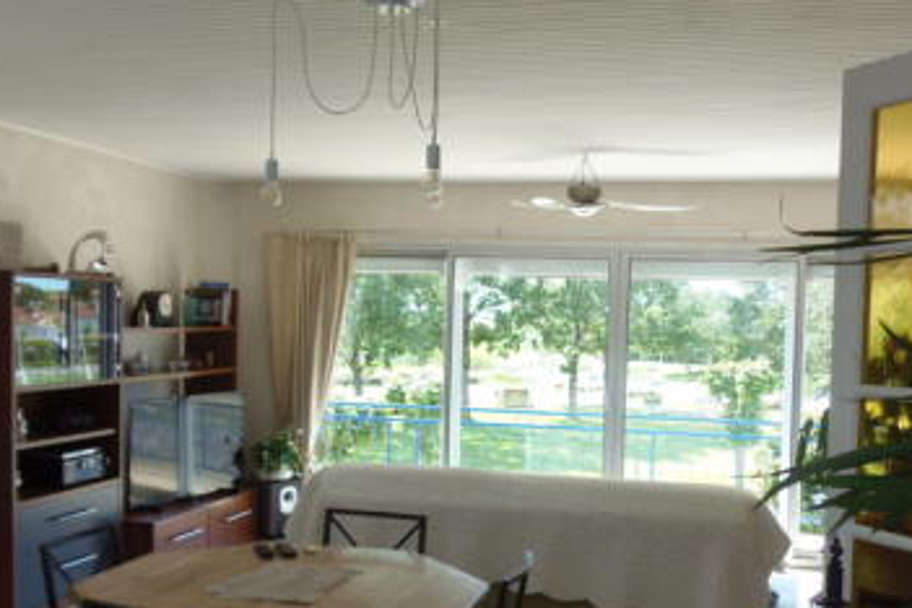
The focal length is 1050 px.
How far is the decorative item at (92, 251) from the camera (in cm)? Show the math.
Endpoints: (66, 256), (112, 255)
Real size ≈ 25.4 cm
Apparent size = √((112 − 66)² + (256 − 255)²) = 46 px
Depth = focal length × real size ÷ apparent size = 1050 × 25.4 ÷ 46 = 579.8 cm
